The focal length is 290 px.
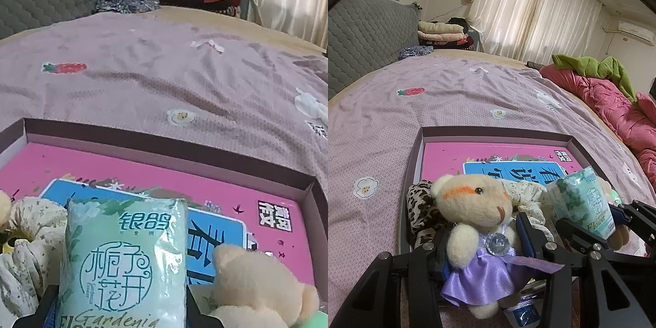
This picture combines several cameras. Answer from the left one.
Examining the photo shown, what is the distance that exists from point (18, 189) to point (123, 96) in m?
0.201

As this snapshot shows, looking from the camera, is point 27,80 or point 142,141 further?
point 27,80

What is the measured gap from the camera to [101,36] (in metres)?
0.607

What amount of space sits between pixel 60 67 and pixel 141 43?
0.200 metres

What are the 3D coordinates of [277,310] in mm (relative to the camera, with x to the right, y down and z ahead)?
(51, 59, 104)

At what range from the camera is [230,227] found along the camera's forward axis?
0.215 metres

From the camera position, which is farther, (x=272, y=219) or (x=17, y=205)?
(x=272, y=219)

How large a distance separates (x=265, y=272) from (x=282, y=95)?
0.405 metres

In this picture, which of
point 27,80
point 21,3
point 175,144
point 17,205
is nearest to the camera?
point 17,205

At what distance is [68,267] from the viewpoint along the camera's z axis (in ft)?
0.297

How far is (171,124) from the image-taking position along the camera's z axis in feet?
1.071

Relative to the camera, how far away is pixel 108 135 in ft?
0.880

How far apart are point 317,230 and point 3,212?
0.227 m

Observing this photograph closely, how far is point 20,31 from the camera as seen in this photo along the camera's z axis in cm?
75.4

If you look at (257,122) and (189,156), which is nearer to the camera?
(189,156)

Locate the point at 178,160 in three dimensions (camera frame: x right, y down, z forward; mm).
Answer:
(13, -3, 264)

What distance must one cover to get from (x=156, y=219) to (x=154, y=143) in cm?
16.7

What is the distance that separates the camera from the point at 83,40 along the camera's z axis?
579 millimetres

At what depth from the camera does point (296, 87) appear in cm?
49.7

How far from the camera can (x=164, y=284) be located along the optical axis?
8.7cm

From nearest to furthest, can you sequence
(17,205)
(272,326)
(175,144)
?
(272,326)
(17,205)
(175,144)

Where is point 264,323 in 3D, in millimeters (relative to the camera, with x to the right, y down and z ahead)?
(42, 60, 96)

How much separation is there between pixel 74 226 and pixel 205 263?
111 millimetres
